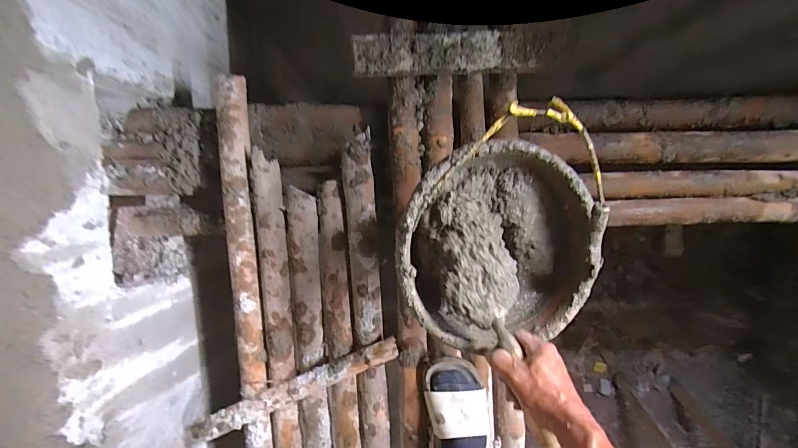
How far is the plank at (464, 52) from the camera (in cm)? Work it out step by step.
Edges: (353, 55), (552, 50)
True size: about 33.2 cm
Apparent size = sqrt((552 - 353)^2 + (55 - 50)^2) = 199 px
Focal length: about 390 px
Depth = focal length * true size / apparent size = 390 * 33.2 / 199 = 65.1 cm
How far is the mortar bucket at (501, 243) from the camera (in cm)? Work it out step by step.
Edges: (515, 101), (513, 355)
True size: about 34.2 cm
Apparent size = sqrt((515 - 513)^2 + (355 - 101)^2) = 254 px
Depth = focal length * true size / apparent size = 390 * 34.2 / 254 = 52.5 cm
